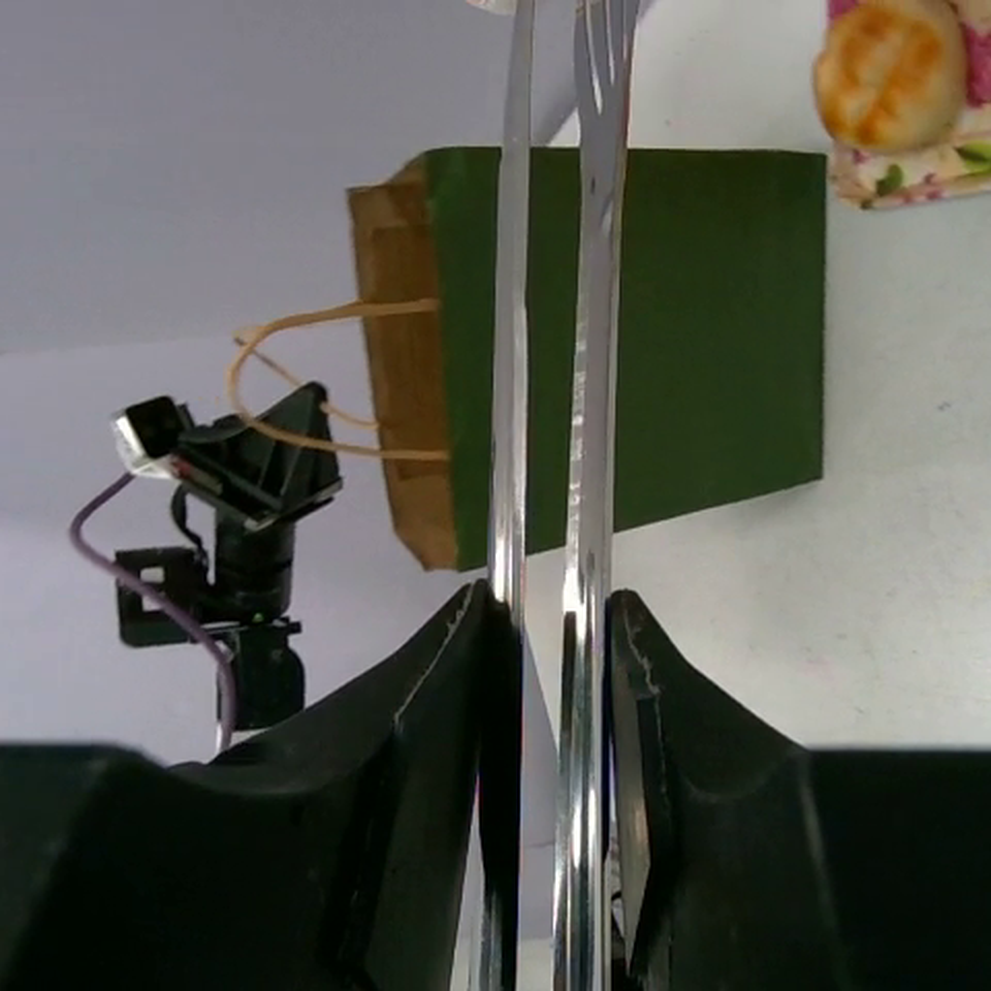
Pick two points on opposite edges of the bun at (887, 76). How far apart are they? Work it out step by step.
Real size: about 7.5 cm
Edges: (814, 76), (965, 76)
Size in the image = 965 - 814 = 151 px
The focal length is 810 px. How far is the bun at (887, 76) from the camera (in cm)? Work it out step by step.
Distance from the camera = focal length * real size / size in the image = 810 * 7.5 / 151 = 40.2 cm
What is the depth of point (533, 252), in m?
0.400
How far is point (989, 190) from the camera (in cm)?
41.5
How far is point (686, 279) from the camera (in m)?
0.462
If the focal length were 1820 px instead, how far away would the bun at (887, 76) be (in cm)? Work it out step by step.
Distance from the camera = focal length * real size / size in the image = 1820 * 7.5 / 151 = 90.4 cm
